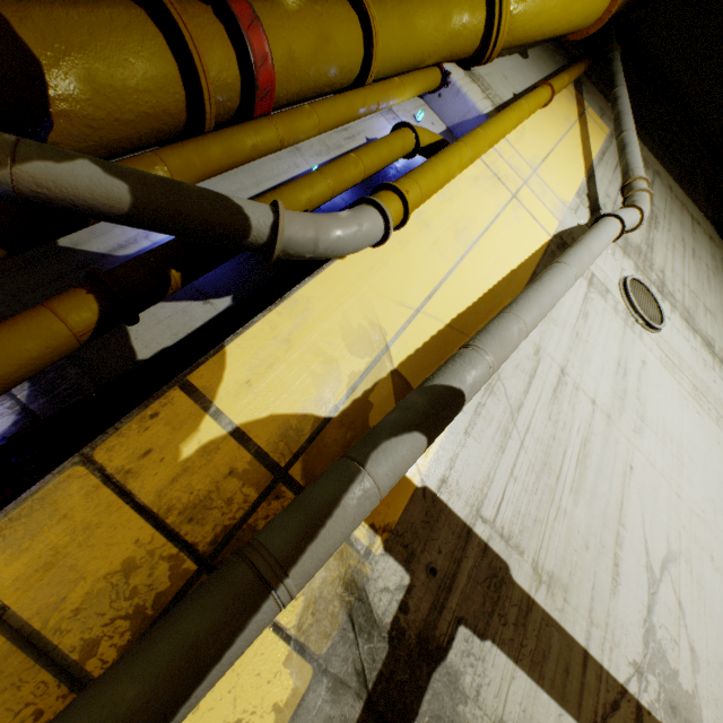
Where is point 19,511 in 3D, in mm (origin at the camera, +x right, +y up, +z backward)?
(-1222, -535, -1293)

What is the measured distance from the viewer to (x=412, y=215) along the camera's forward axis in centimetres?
309

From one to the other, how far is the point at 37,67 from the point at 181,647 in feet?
8.45

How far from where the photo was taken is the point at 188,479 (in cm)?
158

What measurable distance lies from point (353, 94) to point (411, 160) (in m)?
1.08

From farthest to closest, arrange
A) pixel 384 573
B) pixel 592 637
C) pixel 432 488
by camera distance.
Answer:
pixel 592 637, pixel 432 488, pixel 384 573

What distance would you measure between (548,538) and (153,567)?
2348 millimetres

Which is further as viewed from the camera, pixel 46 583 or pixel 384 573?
pixel 384 573

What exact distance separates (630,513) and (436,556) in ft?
6.73

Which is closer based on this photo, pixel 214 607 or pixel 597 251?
pixel 214 607

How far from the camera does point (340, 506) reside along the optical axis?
1341 millimetres

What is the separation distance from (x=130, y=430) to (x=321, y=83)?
3.47m

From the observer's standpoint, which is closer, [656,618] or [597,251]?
[656,618]

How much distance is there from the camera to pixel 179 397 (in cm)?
168

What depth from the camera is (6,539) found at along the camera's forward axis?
1.25m

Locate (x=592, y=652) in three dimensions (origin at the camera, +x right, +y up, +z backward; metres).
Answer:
(1.44, -1.82, -2.26)

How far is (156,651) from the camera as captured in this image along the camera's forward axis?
3.29 ft

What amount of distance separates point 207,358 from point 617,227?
13.4 feet

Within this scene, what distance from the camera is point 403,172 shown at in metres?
4.08

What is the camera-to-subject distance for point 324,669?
1551mm

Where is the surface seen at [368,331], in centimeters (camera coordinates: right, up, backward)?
(5, 20, -237)

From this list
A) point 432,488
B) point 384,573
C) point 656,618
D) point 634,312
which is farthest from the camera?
point 634,312

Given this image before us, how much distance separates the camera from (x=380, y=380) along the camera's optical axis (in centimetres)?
227
